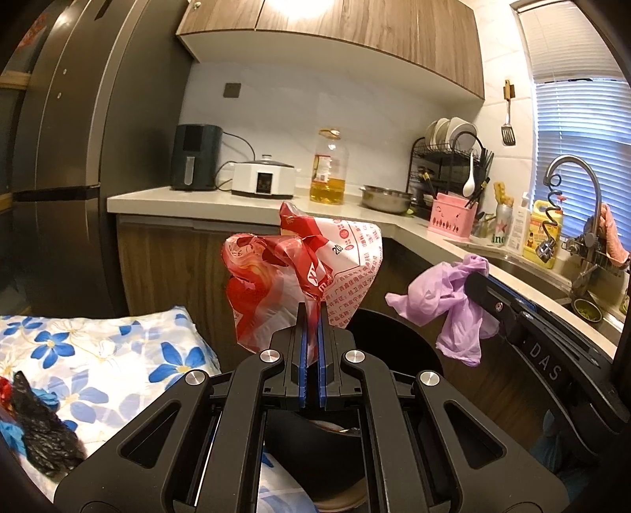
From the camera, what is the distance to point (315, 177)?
1016mm

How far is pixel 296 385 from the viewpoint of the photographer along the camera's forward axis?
70mm

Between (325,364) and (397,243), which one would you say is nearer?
(325,364)

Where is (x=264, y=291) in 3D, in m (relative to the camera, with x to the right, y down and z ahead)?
(-0.024, 0.020, 0.118)

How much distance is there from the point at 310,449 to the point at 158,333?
0.978ft

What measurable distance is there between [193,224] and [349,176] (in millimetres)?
853

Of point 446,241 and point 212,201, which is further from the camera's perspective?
point 212,201

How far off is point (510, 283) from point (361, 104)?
46.59 inches

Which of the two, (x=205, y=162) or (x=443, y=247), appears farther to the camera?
(x=205, y=162)

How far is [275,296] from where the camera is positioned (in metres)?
0.118

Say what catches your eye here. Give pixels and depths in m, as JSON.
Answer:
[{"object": "wrapper", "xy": [299, 272], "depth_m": 0.110}, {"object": "bin", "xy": [394, 339], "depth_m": 0.328}]

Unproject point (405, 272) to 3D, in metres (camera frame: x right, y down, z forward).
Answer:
(0.278, 0.063, 0.685)

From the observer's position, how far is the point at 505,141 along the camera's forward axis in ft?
2.478

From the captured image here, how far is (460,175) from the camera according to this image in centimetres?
101.4

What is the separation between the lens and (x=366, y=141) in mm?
1189

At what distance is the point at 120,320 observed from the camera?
327 mm

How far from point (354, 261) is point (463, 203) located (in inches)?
27.97

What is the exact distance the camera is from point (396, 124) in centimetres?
117.4
